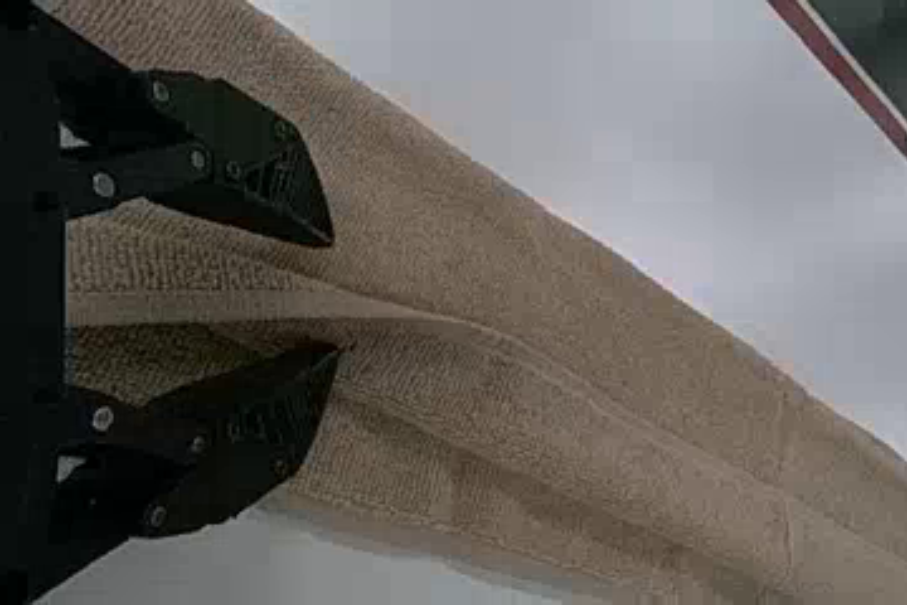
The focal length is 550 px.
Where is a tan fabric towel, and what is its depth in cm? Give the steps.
Position in the image: (568, 442)
Endpoints: (395, 541), (597, 246)
Span in the image = sqrt((597 - 395)^2 + (541 - 246)^2) = 358 px
Physical span ≈ 16.1 cm
Depth = focal length * physical span / span in the image = 550 * 16.1 / 358 = 24.7 cm
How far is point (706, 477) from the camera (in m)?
0.273
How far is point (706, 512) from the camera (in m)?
0.263
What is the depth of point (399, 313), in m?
0.196
